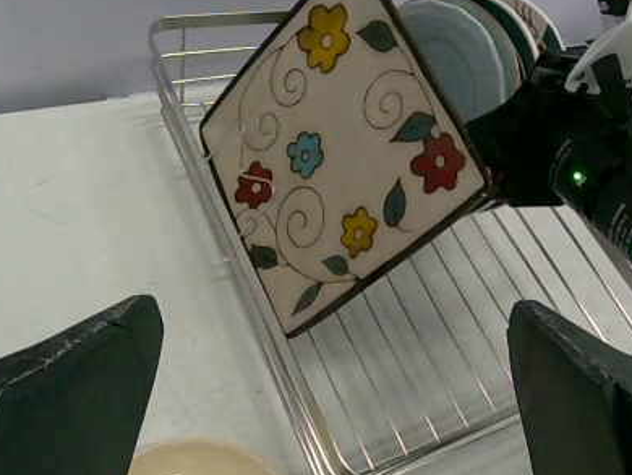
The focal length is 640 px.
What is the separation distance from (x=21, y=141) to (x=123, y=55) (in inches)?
4.70

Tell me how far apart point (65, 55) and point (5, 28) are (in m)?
0.06

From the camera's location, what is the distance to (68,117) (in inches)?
23.11

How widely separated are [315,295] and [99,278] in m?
0.17

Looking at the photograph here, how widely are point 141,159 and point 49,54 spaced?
116 mm

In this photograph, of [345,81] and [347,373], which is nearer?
[345,81]

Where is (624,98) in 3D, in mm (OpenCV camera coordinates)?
(179, -81, 357)

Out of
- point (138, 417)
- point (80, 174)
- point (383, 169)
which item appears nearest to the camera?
point (138, 417)

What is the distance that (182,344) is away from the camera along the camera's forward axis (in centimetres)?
49.5

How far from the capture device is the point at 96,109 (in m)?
0.60

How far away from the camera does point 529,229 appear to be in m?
0.66

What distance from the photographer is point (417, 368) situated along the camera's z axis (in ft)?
1.75

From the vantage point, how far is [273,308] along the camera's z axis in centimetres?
49.7

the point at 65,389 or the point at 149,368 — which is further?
the point at 149,368

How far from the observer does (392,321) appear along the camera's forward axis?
1.821 ft

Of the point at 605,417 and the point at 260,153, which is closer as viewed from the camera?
the point at 605,417

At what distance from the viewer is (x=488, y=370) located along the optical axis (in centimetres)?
55.3

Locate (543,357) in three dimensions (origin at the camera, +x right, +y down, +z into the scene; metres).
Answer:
(0.043, 0.023, 0.118)

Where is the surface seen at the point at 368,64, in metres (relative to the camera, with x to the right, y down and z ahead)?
(0.036, -0.118, 0.434)

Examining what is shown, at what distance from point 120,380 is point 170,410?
1.163ft

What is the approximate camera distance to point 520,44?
491 millimetres

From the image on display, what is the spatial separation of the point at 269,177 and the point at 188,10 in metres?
0.20

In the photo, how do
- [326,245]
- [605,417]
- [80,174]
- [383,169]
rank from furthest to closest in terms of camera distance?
[80,174] → [326,245] → [383,169] → [605,417]
